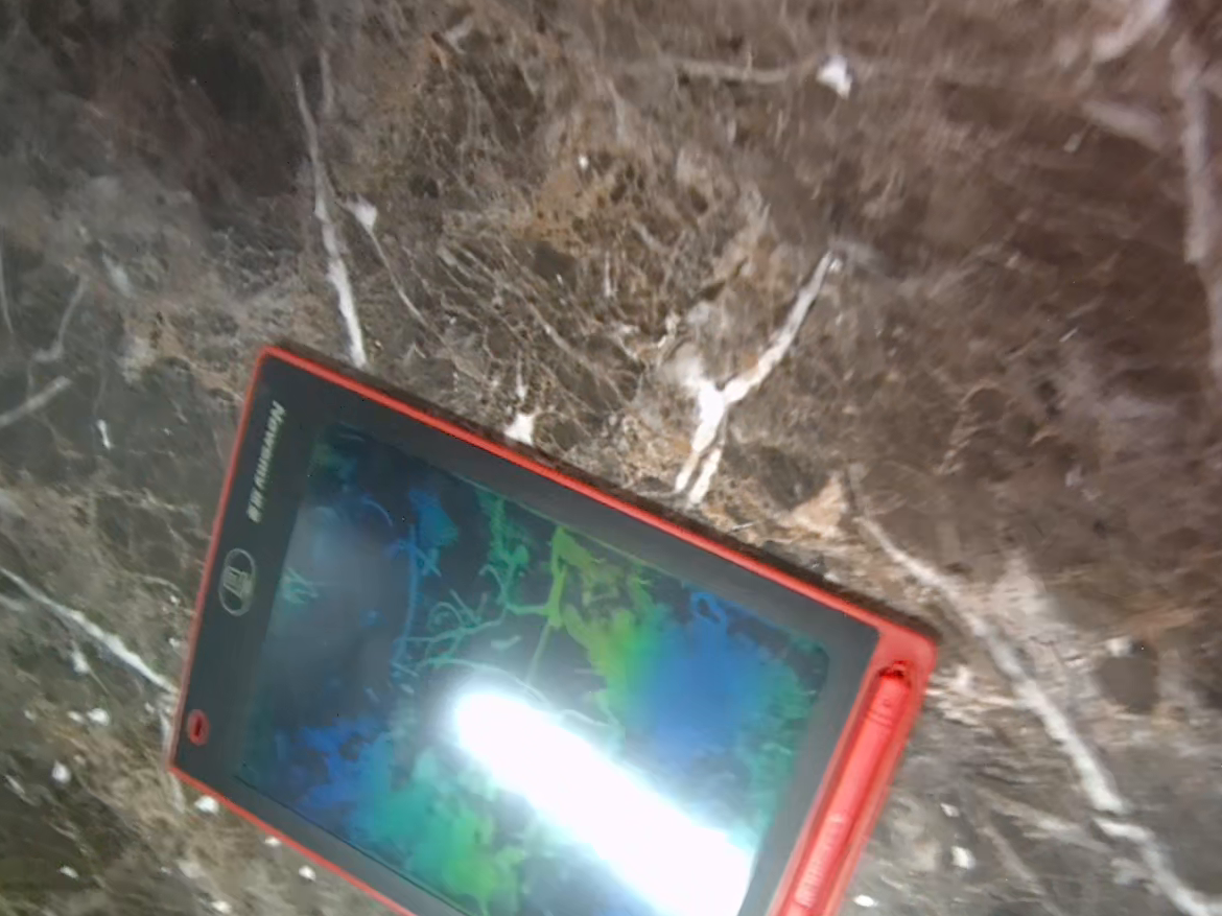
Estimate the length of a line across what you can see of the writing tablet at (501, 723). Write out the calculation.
Actual span ≈ 22.8 cm
Edge pixels: (200, 590), (849, 878)
Apparent span = sqrt((849 - 200)^2 + (878 - 590)^2) = 710 px
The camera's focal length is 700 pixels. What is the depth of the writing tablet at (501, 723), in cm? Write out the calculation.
Distance = focal length * actual span / apparent span = 700 * 22.8 / 710 = 22.5 cm
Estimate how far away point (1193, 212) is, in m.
0.162
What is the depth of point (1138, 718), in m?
0.173
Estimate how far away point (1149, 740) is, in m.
0.173
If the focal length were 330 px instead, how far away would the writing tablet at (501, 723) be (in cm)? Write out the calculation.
Distance = focal length * actual span / apparent span = 330 * 22.8 / 710 = 10.6 cm
